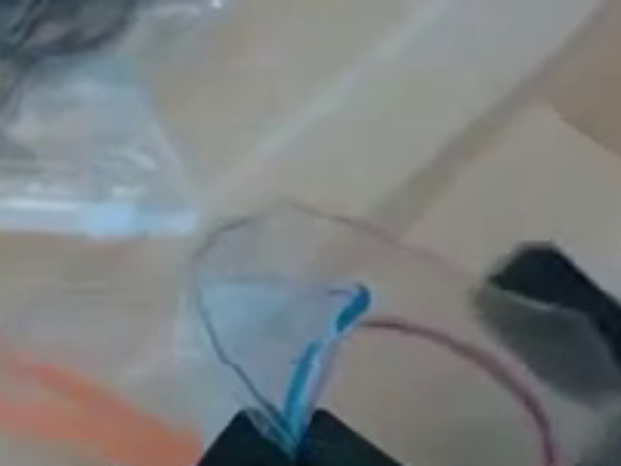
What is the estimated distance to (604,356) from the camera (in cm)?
20.8

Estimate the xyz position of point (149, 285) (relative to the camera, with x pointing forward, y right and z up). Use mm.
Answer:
(273, -45, -15)

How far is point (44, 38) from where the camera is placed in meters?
0.300

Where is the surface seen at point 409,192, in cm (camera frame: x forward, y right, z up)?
(31.3, 2.9, 1.2)

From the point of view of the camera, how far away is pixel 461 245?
30.8 cm

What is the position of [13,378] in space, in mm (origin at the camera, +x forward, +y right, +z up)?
(248, -76, -37)

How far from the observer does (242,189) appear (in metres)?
0.298

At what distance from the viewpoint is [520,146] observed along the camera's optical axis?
335 mm

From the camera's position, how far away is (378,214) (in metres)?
0.306

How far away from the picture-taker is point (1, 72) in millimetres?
289

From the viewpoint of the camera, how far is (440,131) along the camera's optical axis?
0.330m

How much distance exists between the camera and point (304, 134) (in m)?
0.315
